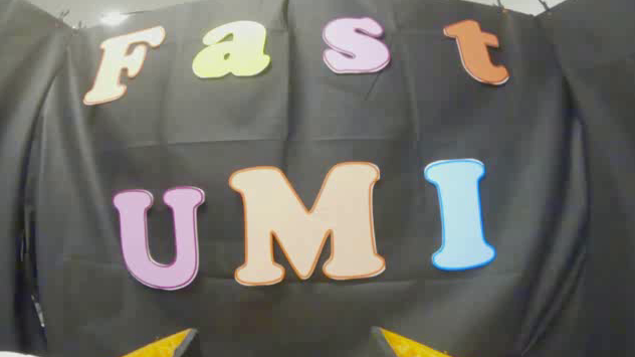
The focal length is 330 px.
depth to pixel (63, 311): 65.5 centimetres
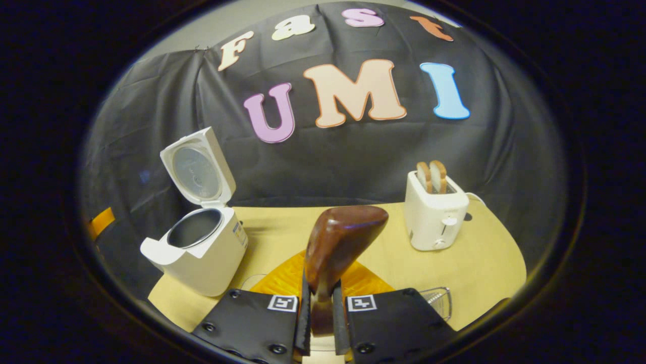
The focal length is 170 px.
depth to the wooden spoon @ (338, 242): 6.5 centimetres
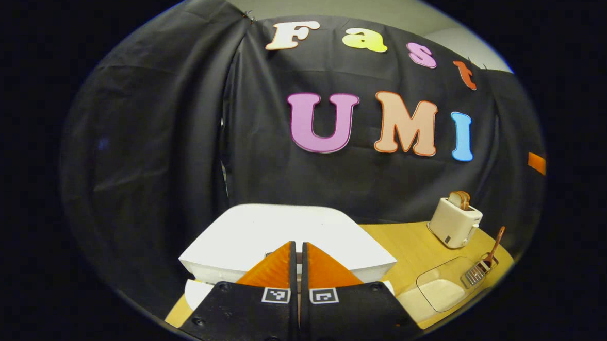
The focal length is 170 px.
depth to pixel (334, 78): 65.9 centimetres
